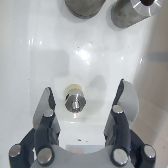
How far is the small plug seen at 74,102 from where the picture was taken?
Roughly 11.7 centimetres
For my lab report, what is the width of the small plug seen at 74,102?
Roughly 2.3 centimetres
